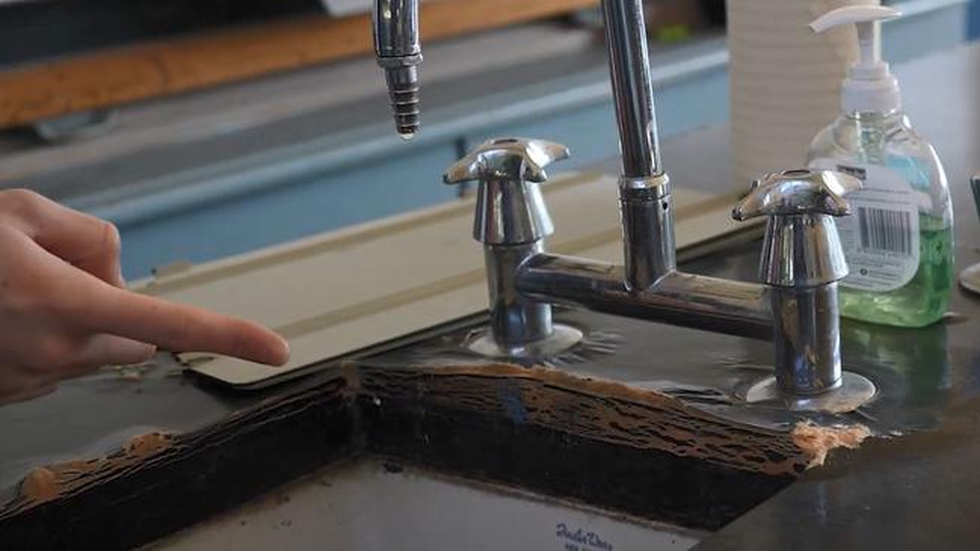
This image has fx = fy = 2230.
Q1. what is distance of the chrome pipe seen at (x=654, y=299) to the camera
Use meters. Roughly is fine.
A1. 1.04 meters

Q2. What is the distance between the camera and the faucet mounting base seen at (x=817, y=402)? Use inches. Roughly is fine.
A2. 38 inches

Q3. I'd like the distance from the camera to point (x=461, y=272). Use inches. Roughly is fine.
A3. 47 inches

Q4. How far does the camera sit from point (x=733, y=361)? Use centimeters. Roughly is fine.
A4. 103 centimeters

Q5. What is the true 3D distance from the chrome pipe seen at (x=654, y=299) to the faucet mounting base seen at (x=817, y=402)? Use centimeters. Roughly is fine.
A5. 10 centimeters

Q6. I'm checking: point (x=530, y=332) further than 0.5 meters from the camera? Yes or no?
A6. Yes

